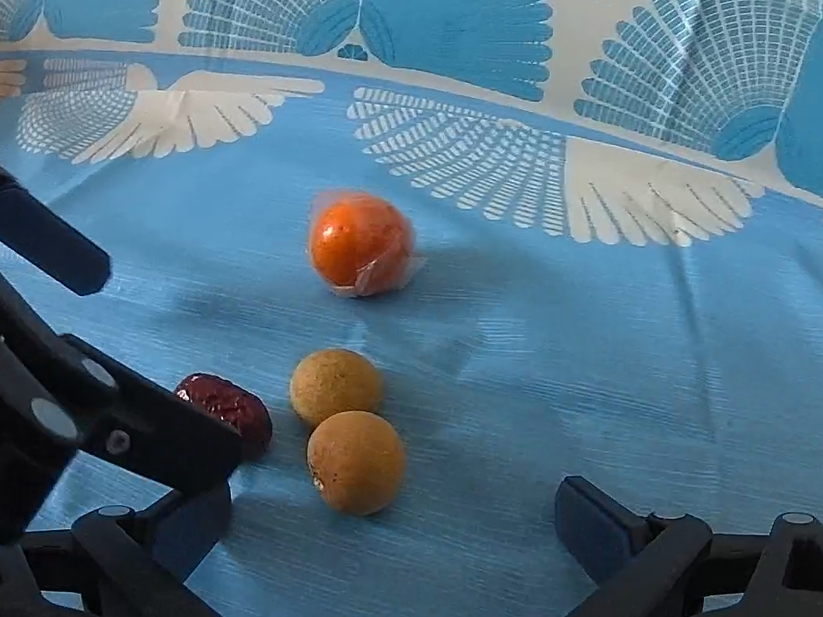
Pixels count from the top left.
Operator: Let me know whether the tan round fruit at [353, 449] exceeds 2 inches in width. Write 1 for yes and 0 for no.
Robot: 0
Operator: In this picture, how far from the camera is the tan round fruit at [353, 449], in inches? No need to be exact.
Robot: approx. 6 inches
